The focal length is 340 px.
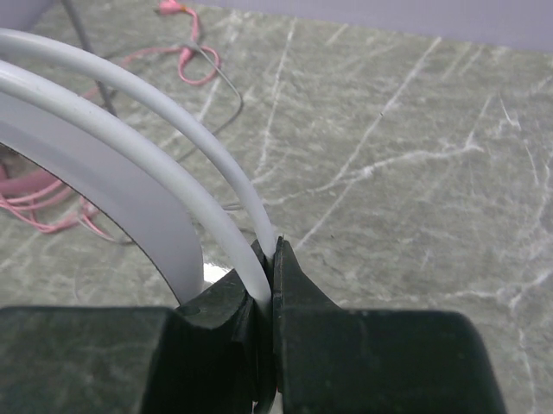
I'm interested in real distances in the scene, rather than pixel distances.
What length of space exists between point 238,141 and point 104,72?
15.74 inches

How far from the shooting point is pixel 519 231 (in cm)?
38.4

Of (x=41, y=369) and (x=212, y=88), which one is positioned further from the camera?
(x=212, y=88)

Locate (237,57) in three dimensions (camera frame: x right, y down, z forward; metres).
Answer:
(-0.077, -0.250, 0.571)

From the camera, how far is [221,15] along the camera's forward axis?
627 millimetres

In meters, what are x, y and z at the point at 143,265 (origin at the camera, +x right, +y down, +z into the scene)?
(-0.175, 0.076, 0.427)

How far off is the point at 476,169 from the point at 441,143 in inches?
2.14

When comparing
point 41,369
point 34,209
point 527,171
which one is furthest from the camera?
point 34,209

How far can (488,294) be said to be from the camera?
1.178 ft

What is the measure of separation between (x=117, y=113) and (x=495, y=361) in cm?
60.9

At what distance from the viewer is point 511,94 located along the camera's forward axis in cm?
46.6

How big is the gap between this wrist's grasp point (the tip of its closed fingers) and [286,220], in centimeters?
27.9

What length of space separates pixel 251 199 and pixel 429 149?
1.301 ft

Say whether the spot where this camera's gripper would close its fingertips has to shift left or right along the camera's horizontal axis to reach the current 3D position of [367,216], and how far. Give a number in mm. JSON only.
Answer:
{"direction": "right", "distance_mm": 109}

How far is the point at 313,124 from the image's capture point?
48.8cm

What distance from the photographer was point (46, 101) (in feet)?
0.23

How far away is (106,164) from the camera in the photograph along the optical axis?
9.5 centimetres

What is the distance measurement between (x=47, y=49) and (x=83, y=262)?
1.367 feet

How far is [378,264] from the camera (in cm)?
38.9

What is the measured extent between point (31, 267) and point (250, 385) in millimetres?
498

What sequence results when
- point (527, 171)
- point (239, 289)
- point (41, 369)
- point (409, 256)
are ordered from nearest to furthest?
1. point (41, 369)
2. point (239, 289)
3. point (409, 256)
4. point (527, 171)

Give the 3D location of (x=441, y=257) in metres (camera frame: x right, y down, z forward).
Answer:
(0.180, 0.059, 0.383)

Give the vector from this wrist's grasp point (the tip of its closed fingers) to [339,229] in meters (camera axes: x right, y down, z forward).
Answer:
(0.074, 0.012, 0.264)

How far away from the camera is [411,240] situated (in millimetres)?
396

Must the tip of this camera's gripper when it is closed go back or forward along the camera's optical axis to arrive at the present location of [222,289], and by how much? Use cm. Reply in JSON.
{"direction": "back", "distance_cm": 5.9}

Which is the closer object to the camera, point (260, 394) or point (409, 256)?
point (260, 394)

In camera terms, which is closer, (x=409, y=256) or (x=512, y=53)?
(x=409, y=256)
